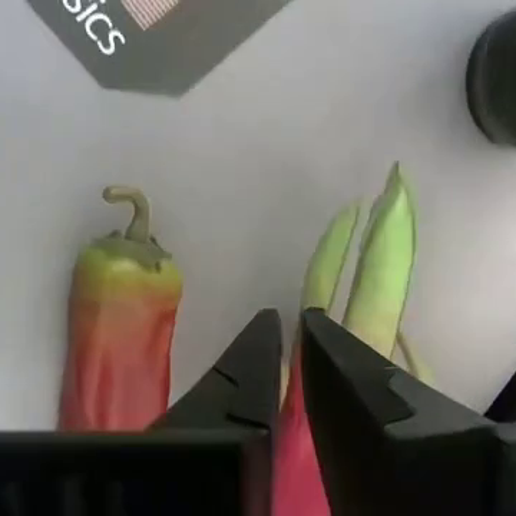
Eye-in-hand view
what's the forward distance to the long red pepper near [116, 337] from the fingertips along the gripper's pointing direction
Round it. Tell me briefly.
0.04m in the pointing direction.
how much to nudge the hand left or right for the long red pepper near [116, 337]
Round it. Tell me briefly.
From here, 0.06m to the left.
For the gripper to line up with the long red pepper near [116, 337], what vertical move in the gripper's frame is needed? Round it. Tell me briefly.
0.03m down in the tool frame.
